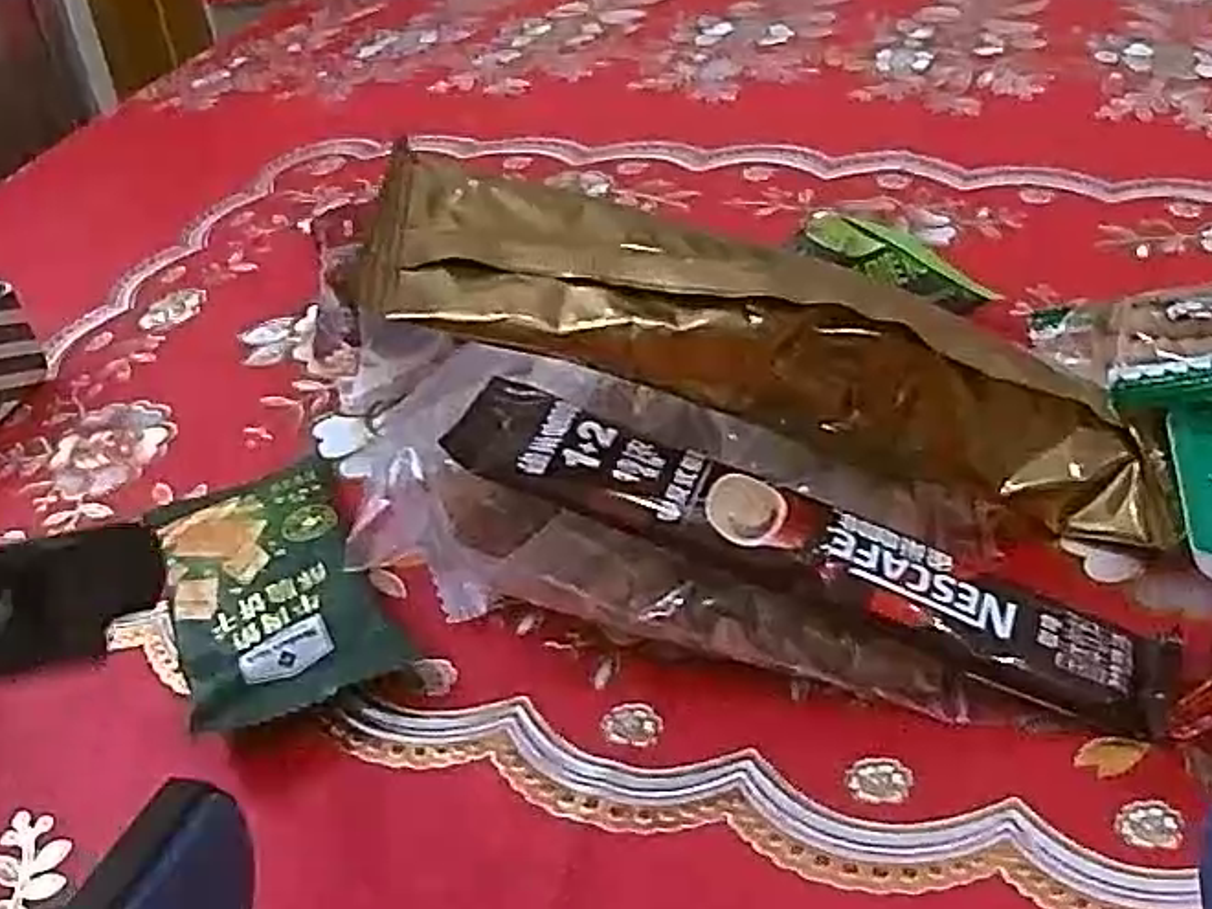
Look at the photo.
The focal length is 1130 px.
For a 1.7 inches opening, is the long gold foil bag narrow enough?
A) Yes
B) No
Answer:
A) Yes
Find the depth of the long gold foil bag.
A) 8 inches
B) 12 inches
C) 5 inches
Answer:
A) 8 inches
